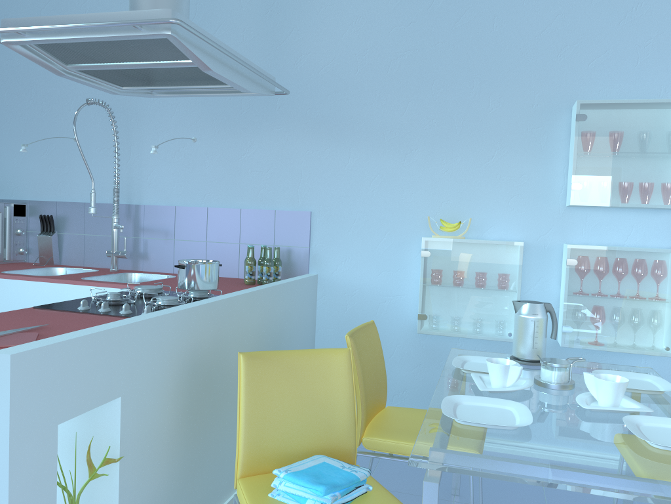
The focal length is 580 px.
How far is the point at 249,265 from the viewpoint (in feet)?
9.20

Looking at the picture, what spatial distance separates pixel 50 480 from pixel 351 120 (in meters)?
2.15

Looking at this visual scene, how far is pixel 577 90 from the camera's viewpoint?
2636mm

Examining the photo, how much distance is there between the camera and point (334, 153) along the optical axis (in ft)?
9.69

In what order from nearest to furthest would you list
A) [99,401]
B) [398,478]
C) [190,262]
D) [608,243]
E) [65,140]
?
[99,401]
[190,262]
[398,478]
[608,243]
[65,140]

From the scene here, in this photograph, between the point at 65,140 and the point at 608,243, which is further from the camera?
the point at 65,140

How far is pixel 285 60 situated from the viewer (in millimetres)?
3004

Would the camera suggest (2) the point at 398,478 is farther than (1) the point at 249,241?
No

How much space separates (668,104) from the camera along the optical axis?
240 cm

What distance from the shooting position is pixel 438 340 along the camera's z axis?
2852 millimetres

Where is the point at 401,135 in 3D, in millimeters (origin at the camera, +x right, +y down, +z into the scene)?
(324, -572, 2859)

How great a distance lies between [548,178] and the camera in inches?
106

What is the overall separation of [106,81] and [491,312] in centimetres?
186

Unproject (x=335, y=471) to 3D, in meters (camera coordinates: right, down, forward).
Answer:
(0.00, 0.56, 1.49)

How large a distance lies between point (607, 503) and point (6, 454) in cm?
220

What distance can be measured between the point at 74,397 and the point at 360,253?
182 centimetres

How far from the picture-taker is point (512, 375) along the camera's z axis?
1734mm

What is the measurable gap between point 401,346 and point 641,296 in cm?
110

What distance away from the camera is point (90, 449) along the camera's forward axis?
1.48 m

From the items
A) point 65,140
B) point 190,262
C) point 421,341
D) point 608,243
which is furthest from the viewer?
point 65,140

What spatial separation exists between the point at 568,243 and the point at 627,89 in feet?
2.38

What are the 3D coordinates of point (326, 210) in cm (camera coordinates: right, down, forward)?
(-5, -21, 298)

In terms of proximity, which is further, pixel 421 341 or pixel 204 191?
pixel 204 191
